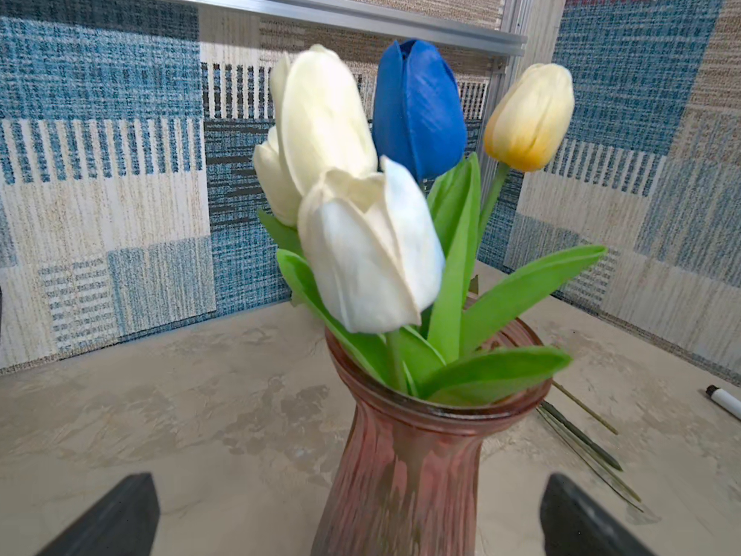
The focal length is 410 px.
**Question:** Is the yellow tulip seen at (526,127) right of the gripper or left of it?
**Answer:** Right

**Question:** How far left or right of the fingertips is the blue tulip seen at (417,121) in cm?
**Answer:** Right: 2.2 cm

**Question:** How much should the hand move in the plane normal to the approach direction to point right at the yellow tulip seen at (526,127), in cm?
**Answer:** Right: 7.7 cm and up: 5.9 cm

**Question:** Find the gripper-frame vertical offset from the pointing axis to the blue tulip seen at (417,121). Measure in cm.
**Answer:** Up: 6.8 cm

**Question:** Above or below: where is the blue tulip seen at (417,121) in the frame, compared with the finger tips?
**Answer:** Above

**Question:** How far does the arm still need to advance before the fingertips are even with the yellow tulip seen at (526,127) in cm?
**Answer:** 12.0 cm

